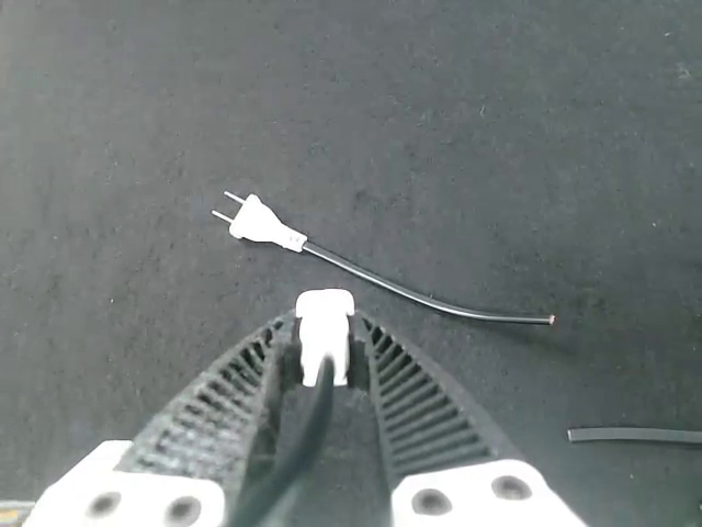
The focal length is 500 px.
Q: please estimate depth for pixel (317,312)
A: approximately 5.1 in
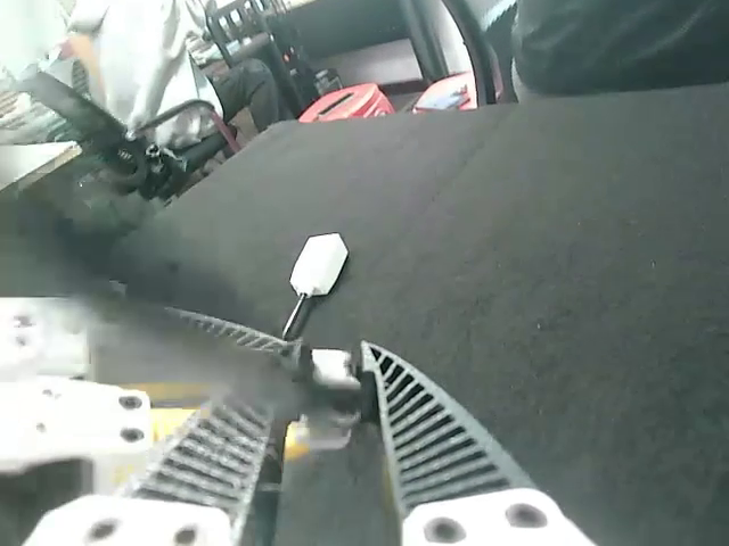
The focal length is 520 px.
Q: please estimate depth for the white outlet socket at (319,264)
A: approximately 14.1 in
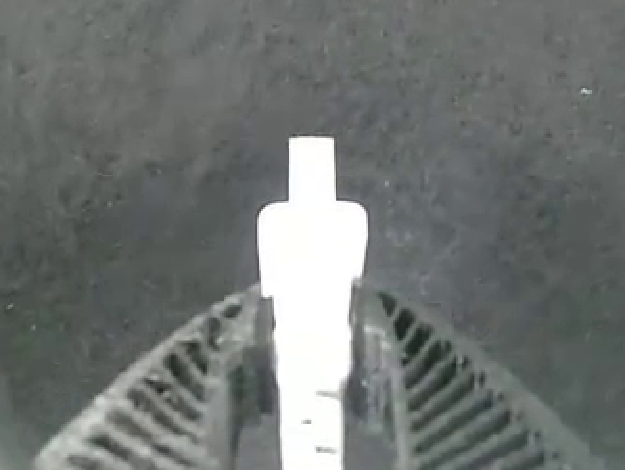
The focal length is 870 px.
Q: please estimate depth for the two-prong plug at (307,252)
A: approximately 5.1 in
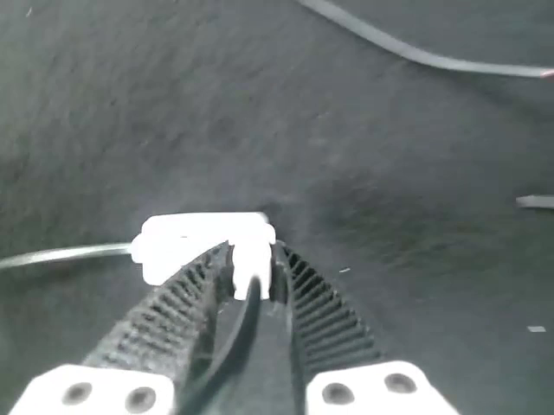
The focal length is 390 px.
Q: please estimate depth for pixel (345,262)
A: approximately 6.5 in
